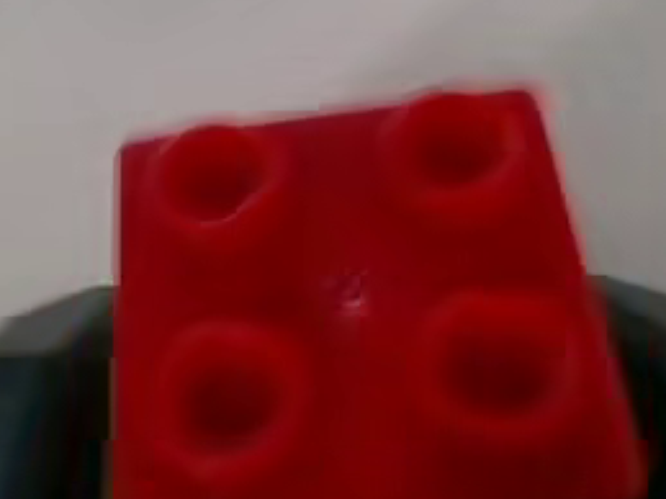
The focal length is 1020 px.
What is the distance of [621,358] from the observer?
8.7 cm

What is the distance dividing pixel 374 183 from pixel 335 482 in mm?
24

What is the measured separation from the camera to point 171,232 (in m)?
0.076

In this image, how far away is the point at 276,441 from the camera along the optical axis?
6.8cm

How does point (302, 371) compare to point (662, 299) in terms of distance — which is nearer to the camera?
point (302, 371)

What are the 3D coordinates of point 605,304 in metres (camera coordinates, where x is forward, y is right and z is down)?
(0.093, 0.024, 0.005)

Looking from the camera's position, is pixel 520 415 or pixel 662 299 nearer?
pixel 520 415

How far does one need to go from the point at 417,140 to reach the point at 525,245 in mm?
12

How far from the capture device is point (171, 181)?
0.078 metres

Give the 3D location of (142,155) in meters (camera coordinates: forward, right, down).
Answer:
(0.081, -0.015, -0.008)

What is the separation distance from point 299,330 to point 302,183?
13mm

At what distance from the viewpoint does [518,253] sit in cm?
7.6

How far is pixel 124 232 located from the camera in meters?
0.078

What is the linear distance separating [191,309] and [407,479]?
0.020m

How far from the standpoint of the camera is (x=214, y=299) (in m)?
0.075

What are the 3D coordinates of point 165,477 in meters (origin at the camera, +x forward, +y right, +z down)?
(0.069, -0.011, 0.015)

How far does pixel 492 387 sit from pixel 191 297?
0.023m

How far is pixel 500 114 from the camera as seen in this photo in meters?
0.080

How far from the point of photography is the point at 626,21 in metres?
0.128
